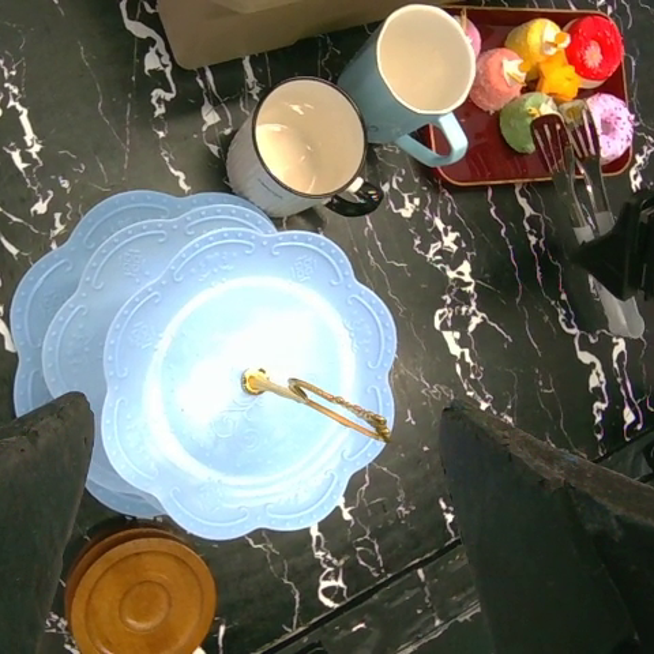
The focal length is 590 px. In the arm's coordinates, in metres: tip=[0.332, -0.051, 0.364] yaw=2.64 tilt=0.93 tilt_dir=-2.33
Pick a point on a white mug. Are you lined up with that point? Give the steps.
White mug: pixel (297, 150)
Where the gripper would land if it went straight down: (174, 372)
Gap right in the picture ≈ 0.106 m
Gap up in the picture ≈ 0.149 m
Picture right, in the arm's axes = (cos(yaw), sin(yaw)) = (cos(2.64), sin(2.64)) = (-0.877, 0.481)
Picture up, in the arm's axes = (-sin(yaw), cos(yaw)) = (-0.481, -0.877)
Move = gap right × picture right + gap up × picture up = 0.106 × (-0.877, 0.481) + 0.149 × (-0.481, -0.877) = (-0.165, -0.080) m
Goal = tip + move = (0.332, -0.051) + (-0.165, -0.080) = (0.167, -0.131) m
Length of the move = √((-0.165)² + (-0.080)²) = 0.183 m
Lined up (within 0.02 m)? 0.183 ≥ 0.02, so no
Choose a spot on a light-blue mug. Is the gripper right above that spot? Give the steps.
Light-blue mug: pixel (409, 74)
Where the gripper would land if it went straight down: (174, 372)
Gap right in the picture ≈ 0.189 m
Gap up in the picture ≈ 0.211 m
Picture right, in the arm's axes = (cos(yaw), sin(yaw)) = (cos(2.64), sin(2.64)) = (-0.877, 0.481)
Picture up, in the arm's axes = (-sin(yaw), cos(yaw)) = (-0.481, -0.877)
Move = gap right × picture right + gap up × picture up = 0.189 × (-0.877, 0.481) + 0.211 × (-0.481, -0.877) = (-0.267, -0.094) m
Goal = tip + move = (0.332, -0.051) + (-0.267, -0.094) = (0.065, -0.145) m
Length of the move = √((-0.267)² + (-0.094)²) = 0.283 m
Lined up (within 0.02 m)? 0.283 ≥ 0.02, so no
